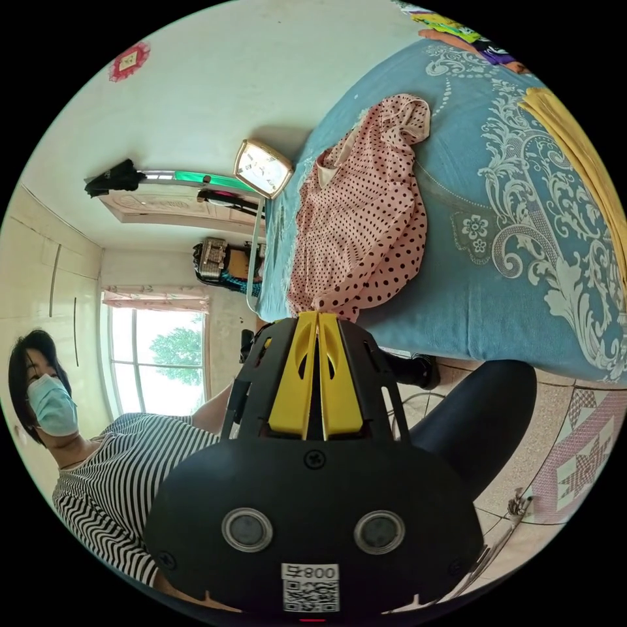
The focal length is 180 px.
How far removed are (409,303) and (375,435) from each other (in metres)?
0.26

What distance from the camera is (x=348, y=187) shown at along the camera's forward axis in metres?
0.41

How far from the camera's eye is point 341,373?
7.8cm

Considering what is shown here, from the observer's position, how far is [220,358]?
3101mm

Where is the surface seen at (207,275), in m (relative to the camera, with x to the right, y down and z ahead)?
(-1.464, -0.585, 2.185)

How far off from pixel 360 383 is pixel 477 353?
221mm

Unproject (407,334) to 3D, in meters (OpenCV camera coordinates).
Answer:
(0.150, 0.025, 0.278)

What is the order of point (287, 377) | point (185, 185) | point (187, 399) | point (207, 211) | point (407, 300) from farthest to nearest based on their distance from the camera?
point (187, 399)
point (207, 211)
point (185, 185)
point (407, 300)
point (287, 377)

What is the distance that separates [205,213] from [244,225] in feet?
1.77

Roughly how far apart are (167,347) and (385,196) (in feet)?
12.66

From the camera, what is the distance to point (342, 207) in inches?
17.80

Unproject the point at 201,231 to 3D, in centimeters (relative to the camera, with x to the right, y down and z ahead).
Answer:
(-145.1, -110.4, 190.8)

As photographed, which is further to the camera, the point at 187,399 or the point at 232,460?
the point at 187,399

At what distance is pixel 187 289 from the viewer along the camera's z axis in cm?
262.0

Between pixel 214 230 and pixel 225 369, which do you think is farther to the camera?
pixel 225 369

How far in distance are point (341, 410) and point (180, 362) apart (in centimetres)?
388.9

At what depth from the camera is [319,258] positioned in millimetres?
529

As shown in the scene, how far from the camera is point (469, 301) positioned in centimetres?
18.3

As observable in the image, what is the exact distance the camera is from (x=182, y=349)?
9.429 ft

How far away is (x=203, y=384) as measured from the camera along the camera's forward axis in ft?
9.86

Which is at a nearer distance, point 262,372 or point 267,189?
point 262,372

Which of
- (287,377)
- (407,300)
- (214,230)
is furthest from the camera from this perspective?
(214,230)

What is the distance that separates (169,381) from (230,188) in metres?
3.50
